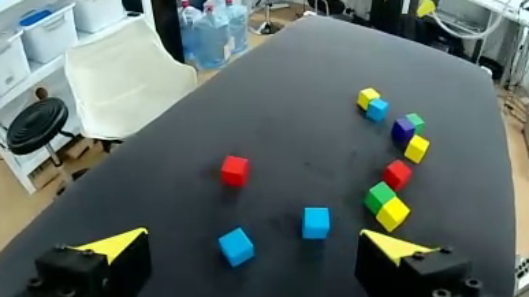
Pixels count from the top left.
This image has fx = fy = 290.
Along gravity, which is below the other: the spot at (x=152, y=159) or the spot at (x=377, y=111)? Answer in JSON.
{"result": "spot at (x=152, y=159)"}
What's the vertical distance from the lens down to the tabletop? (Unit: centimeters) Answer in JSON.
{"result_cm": 33.3}
